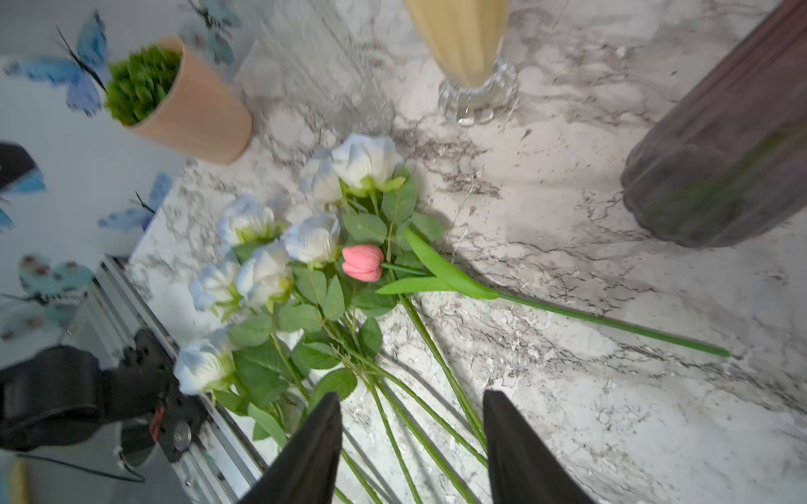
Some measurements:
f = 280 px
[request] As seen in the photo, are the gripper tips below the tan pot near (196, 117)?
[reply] Yes
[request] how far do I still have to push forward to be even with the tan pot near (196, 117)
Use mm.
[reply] About 342 millimeters
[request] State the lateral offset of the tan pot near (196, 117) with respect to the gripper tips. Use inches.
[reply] Left 11.0 inches
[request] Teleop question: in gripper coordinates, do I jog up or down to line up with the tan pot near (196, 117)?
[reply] Up
